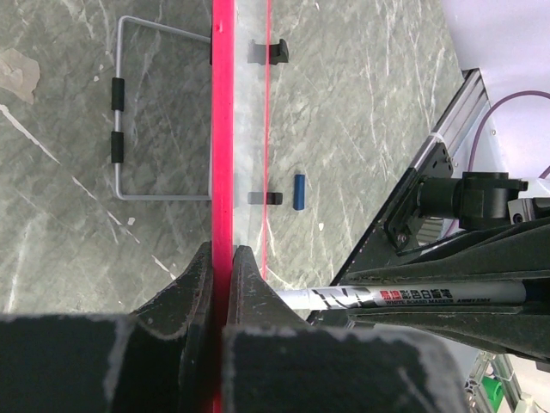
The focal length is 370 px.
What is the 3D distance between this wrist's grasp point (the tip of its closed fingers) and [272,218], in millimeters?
276

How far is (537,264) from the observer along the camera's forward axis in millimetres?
137

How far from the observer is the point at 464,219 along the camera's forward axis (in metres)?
0.534

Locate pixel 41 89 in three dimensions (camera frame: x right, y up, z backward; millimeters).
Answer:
(-175, 88, -263)

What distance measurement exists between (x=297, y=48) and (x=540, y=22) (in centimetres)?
44.2

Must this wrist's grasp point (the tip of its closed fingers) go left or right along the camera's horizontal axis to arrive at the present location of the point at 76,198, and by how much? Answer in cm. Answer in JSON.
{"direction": "left", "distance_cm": 14.2}

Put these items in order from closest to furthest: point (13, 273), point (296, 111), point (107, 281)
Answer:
point (13, 273) → point (107, 281) → point (296, 111)

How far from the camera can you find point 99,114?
29.2 centimetres

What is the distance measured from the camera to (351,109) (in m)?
0.497

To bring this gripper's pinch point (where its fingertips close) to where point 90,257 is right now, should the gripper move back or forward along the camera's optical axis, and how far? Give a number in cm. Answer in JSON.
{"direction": "forward", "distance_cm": 14.9}

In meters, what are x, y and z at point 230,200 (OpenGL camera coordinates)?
(-0.014, 0.002, -0.112)

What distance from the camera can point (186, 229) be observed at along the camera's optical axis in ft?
1.160

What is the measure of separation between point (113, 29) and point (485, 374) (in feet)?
3.242

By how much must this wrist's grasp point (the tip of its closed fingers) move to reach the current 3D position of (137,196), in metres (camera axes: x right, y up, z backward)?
(-0.102, 0.027, -0.168)

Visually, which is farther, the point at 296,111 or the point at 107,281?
the point at 296,111

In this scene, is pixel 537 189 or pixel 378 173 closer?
pixel 537 189

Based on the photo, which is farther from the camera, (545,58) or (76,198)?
(545,58)

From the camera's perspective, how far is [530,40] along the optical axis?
638 mm

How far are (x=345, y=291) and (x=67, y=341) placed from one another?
0.146 meters

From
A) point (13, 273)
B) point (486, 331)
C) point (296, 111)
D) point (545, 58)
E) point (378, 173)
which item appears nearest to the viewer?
point (486, 331)

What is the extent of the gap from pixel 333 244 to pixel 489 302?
1.130 feet

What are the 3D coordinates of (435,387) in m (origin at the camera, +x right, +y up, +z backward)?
(0.013, -0.015, -0.032)

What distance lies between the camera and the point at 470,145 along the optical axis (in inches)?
28.66

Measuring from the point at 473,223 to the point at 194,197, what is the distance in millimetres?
383

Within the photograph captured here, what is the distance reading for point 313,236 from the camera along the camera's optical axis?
470 millimetres

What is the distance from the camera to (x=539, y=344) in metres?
0.133

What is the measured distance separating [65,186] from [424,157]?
1.742 feet
